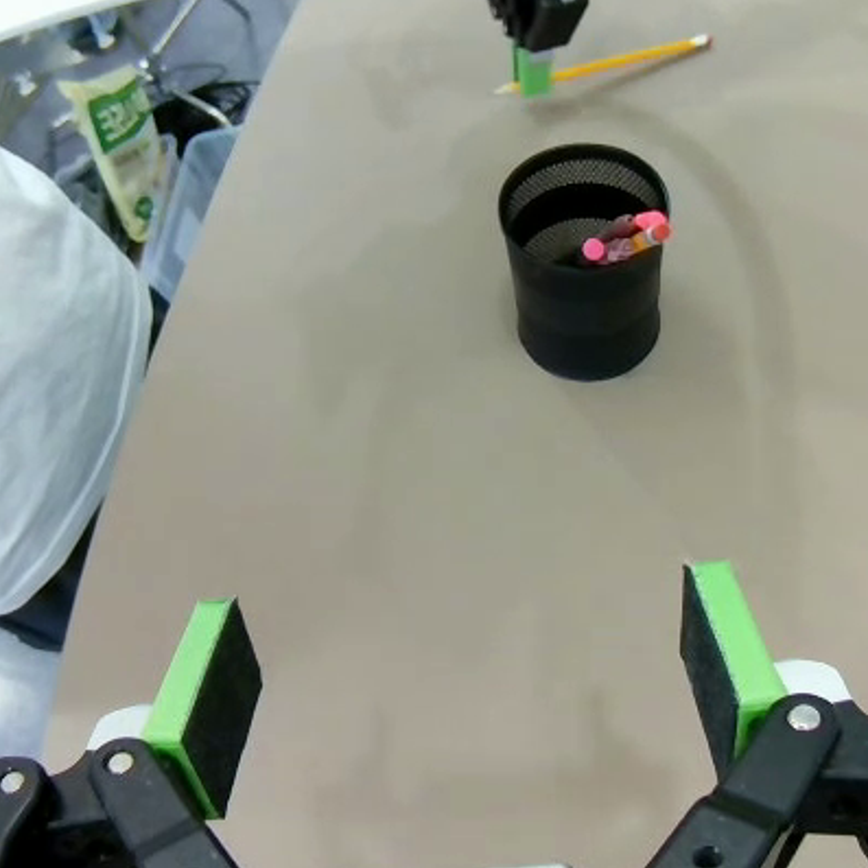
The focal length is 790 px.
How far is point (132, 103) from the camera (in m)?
1.679
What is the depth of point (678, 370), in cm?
42.7
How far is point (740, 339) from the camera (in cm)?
43.0
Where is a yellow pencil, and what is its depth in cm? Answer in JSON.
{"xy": [700, 42], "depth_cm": 55.8}
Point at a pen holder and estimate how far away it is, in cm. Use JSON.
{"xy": [589, 320], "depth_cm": 38.7}
